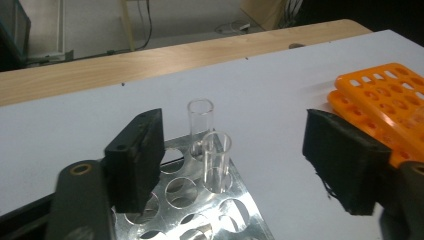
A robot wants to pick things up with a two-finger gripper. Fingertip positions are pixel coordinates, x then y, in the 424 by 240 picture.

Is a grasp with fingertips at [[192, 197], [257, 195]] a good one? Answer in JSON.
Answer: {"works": false, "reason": "misses"}

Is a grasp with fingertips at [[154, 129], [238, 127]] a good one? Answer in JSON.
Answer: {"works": true}

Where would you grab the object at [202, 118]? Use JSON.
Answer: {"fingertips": [[170, 142], [225, 142]]}

